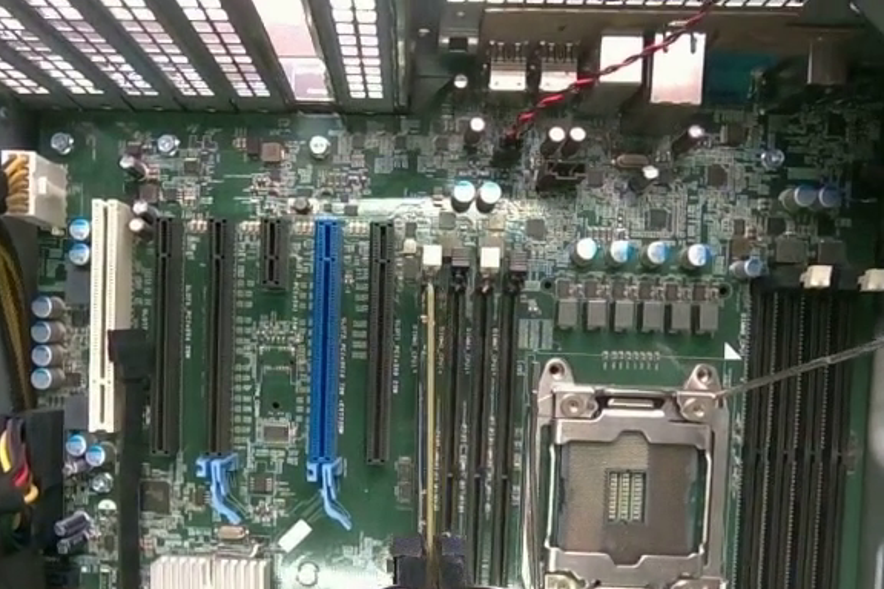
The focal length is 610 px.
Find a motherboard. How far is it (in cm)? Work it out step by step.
Location: (482, 318)
Edges: (42, 397), (866, 379)
Size in the image = sqrt((866 - 42)^2 + (397 - 379)^2) = 824 px
True size: about 31.9 cm
Depth = focal length * true size / size in the image = 610 * 31.9 / 824 = 23.6 cm
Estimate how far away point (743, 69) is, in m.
0.219
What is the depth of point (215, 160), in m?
0.233
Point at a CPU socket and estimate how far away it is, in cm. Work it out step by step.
Location: (626, 505)
Edges: (529, 489), (726, 498)
Size in the image = sqrt((726 - 529)^2 + (498 - 489)^2) = 197 px
True size: about 7.5 cm
Depth = focal length * true size / size in the image = 610 * 7.5 / 197 = 23.2 cm
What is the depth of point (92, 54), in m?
0.189
